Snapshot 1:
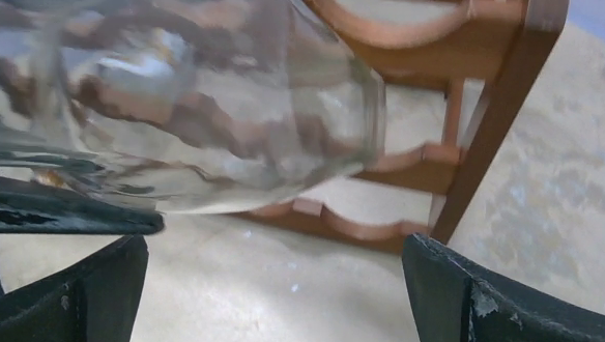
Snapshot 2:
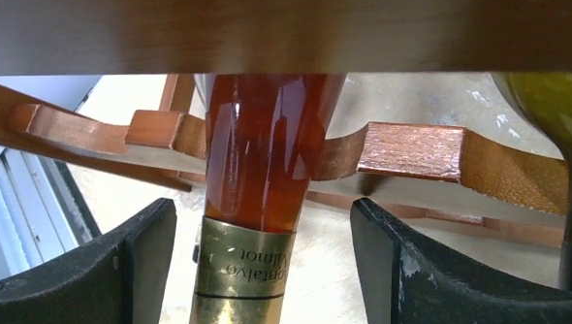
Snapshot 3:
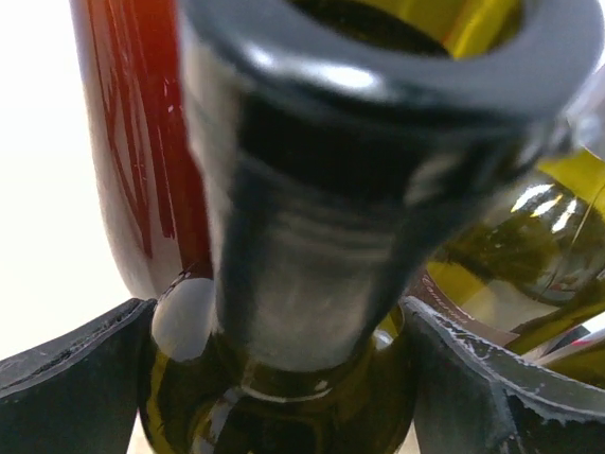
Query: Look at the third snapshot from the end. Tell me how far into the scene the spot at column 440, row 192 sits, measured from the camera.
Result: 31.0 cm.
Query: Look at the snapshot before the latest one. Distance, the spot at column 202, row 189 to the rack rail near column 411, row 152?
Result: 24.4 cm.
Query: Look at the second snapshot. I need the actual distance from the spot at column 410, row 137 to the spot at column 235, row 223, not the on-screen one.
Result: 5.4 cm.
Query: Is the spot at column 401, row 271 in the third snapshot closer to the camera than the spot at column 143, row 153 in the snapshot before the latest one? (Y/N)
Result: Y.
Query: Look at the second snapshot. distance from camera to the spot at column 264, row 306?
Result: 12.5 cm.
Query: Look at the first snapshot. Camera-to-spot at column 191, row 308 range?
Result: 39.7 cm.
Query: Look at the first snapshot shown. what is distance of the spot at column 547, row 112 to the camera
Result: 50.1 cm.
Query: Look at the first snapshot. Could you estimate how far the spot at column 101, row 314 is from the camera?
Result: 10.8 cm.
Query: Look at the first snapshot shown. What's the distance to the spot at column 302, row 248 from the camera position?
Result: 42.4 cm.
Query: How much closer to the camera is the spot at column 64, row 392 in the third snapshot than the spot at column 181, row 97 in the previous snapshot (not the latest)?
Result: 22.4 cm.
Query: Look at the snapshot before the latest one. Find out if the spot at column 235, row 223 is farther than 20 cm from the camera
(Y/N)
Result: N.
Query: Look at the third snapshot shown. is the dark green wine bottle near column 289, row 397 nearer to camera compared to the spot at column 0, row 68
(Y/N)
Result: Y.
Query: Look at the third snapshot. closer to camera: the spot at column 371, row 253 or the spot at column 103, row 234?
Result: The spot at column 371, row 253.
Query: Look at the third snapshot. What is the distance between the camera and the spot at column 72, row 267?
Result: 32.3 cm.
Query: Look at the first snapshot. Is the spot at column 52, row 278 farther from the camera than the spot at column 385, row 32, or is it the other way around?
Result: The spot at column 385, row 32.
